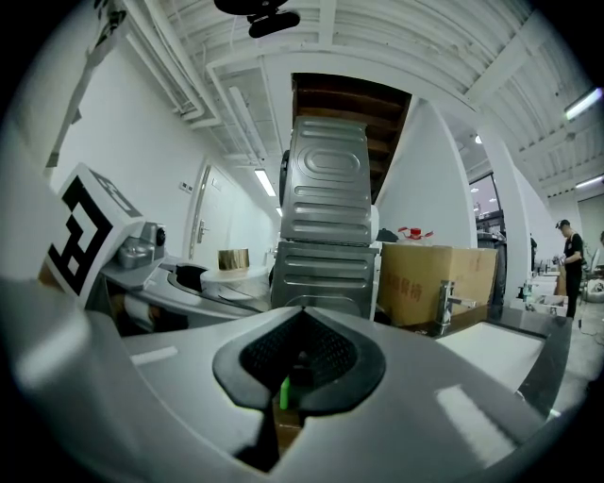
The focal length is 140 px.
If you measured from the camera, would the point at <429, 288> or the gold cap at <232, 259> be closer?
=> The gold cap at <232, 259>
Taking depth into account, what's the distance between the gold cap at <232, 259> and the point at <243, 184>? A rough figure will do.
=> 11 feet
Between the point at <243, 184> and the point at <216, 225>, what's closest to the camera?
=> The point at <216, 225>
